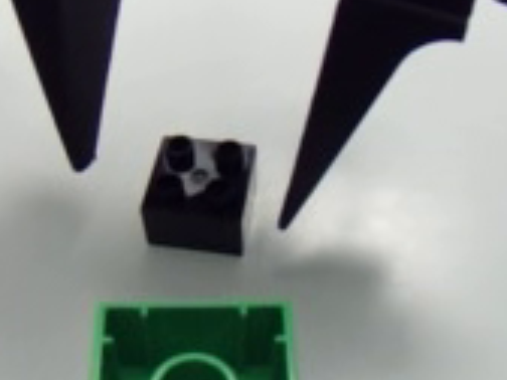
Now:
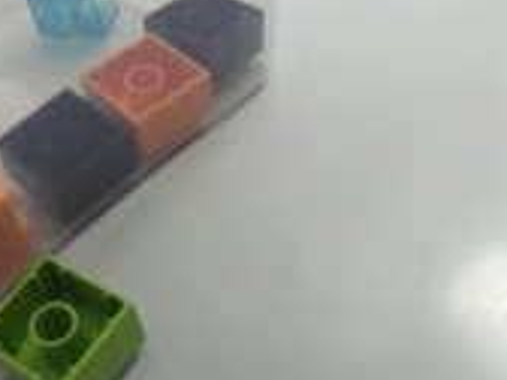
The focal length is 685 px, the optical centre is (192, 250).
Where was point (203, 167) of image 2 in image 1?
out of view
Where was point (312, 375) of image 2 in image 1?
[68, 238]
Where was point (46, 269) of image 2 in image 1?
out of view
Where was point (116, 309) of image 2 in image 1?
out of view
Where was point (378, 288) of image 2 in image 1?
[103, 163]
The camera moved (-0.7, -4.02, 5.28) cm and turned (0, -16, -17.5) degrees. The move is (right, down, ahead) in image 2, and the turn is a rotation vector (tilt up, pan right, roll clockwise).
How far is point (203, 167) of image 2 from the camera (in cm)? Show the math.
Match in image 1: out of view, so can't triangulate
Depth ≈ 22.8 cm
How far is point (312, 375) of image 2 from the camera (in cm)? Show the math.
Match in image 1: (68, 238)
Lens distortion: small
Without the rotation = (68, 238) rotated by (0, 16, 17.5) degrees = (267, 231)
Disparity in y = 231 - 375 = -144 px
Pixels from centre = 231 - 250 = -19 px
Depth = (focal length × move down - pixels from centre × move ahead) / disparity = (685 × (-4.02) - (-19) × 5.28) / (-144) = (-2753.7 - (-100.32)) / (-144) = -2653.38 / (-144) = 18.4 cm
